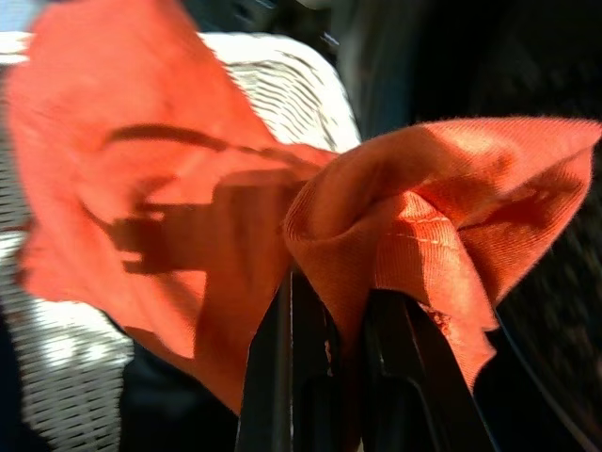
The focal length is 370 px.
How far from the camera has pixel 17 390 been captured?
0.597ft

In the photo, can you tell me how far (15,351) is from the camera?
0.605ft

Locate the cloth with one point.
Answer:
(141, 189)

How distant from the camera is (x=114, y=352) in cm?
20.2

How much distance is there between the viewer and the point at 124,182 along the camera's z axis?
0.163m

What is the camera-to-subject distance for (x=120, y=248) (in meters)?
0.159

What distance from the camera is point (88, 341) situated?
0.199 meters

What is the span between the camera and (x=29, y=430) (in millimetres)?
181

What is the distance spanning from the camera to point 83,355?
0.645 feet
